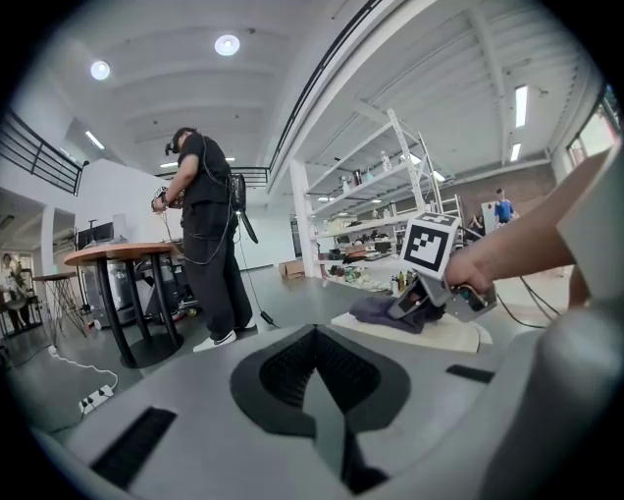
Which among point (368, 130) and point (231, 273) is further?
point (368, 130)

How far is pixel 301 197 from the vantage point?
2.691 meters

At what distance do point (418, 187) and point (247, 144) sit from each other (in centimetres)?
713.4

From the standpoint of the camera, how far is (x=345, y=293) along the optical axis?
1.636 m

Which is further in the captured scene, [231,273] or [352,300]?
[352,300]

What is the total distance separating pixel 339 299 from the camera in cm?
149.2

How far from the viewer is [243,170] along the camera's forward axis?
474.7cm

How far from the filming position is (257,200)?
4.713 m

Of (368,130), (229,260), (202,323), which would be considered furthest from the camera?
(368,130)

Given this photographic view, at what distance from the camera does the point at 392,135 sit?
1.139m

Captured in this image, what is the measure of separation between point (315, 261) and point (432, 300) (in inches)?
98.00

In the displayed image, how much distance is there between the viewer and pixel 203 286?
2.361 ft

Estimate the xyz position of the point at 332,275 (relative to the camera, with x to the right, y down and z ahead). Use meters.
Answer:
(0.378, 0.481, 2.737)

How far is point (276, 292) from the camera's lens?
81.40 inches

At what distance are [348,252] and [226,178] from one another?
1829 millimetres

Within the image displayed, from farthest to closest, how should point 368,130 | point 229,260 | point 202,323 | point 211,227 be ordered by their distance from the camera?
1. point 368,130
2. point 202,323
3. point 229,260
4. point 211,227

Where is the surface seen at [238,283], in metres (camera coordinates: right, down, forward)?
(-0.547, 0.250, 1.028)

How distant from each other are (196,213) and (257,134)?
20.989 feet

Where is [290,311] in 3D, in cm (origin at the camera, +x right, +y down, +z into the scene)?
(-20.4, 59.6, 135.4)

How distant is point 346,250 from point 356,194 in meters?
0.839

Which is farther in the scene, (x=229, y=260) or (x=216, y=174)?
(x=229, y=260)

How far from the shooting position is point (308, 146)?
238.1 cm

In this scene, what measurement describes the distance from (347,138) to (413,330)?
333.1 centimetres
